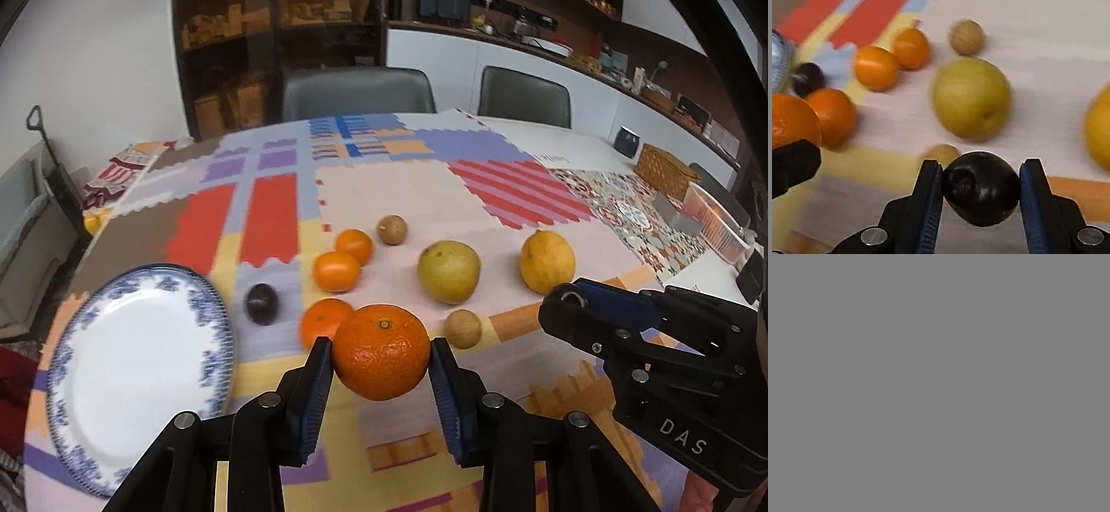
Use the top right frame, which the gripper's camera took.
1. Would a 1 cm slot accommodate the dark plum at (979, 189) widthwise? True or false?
false
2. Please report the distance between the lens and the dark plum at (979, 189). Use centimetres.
about 10.9 cm
